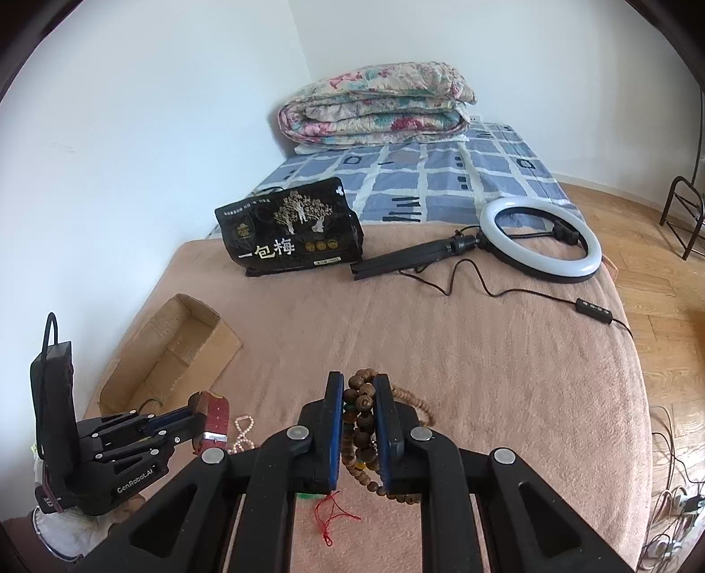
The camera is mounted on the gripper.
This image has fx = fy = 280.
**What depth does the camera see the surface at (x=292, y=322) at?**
roughly 15.8 inches

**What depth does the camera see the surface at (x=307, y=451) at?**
roughly 2.7 inches

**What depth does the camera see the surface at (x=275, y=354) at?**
roughly 14.4 inches

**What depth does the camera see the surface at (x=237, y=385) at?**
roughly 13.4 inches

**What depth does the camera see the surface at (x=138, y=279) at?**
roughly 21.0 inches

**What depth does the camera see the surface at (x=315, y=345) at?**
roughly 14.3 inches

